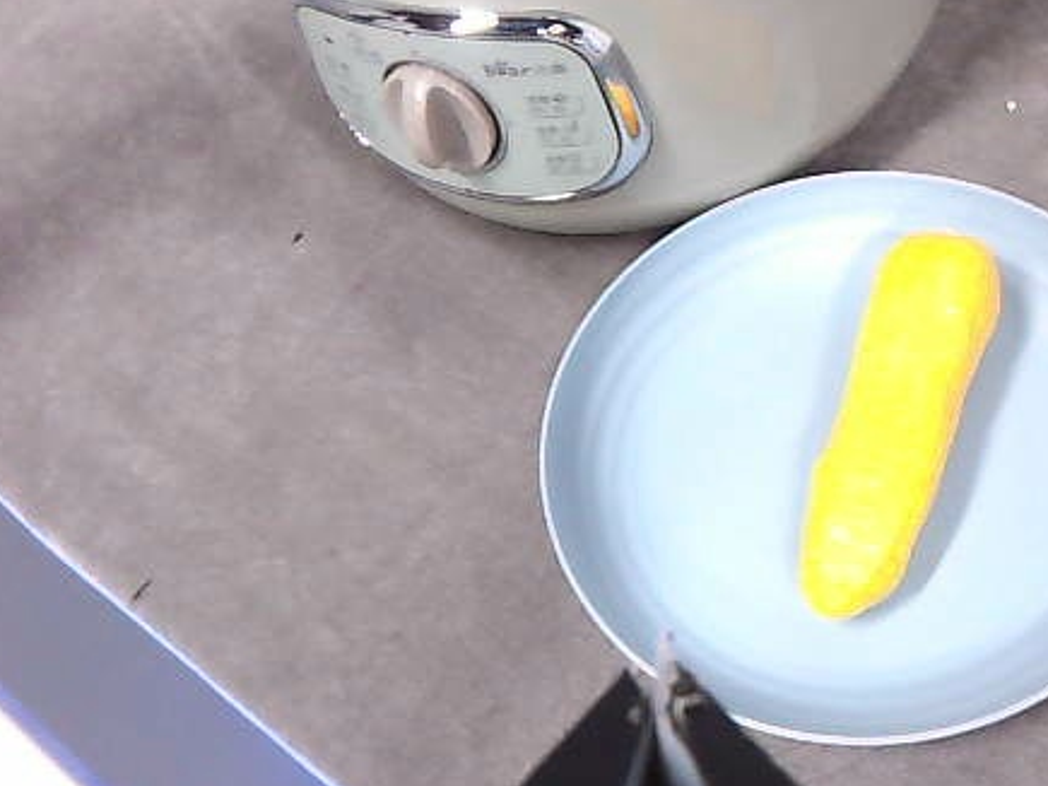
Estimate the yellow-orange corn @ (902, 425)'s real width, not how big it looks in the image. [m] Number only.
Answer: 0.04
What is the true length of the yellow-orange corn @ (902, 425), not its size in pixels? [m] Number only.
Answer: 0.13
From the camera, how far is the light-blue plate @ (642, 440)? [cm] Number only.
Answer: 37
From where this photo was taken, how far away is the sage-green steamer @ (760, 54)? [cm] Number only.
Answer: 34
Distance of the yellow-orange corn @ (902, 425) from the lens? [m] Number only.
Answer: 0.33
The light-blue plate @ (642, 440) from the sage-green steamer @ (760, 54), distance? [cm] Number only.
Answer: 13
